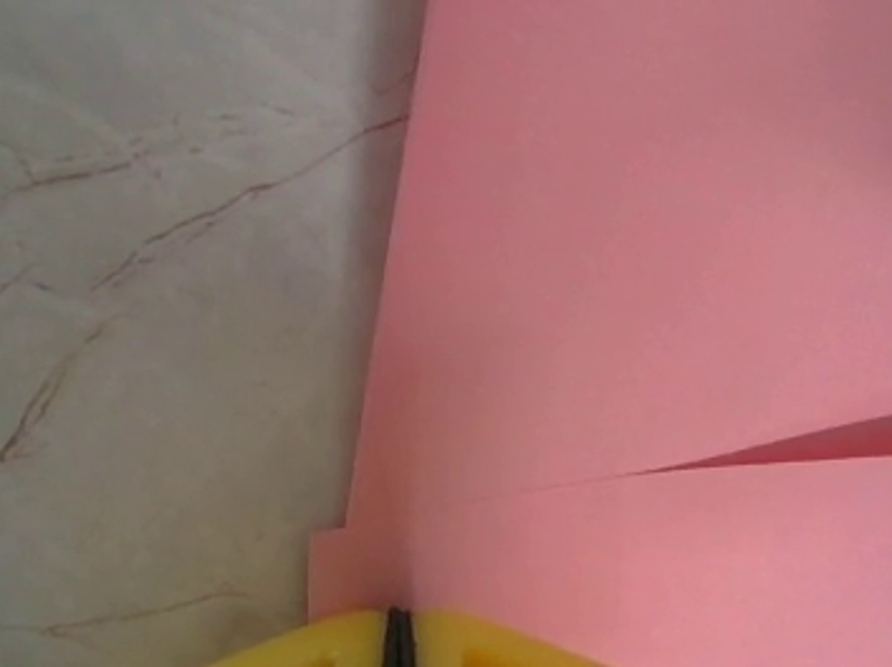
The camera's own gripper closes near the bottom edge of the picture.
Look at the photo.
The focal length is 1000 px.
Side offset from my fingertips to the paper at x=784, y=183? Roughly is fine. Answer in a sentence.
The left/right displacement of the paper at x=784, y=183 relative to the tool tip is 0.04 m right.
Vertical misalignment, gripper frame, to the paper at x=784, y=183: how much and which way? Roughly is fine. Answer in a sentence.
The up/down offset of the paper at x=784, y=183 from the tool axis, in the gripper's frame, is 0.04 m up.
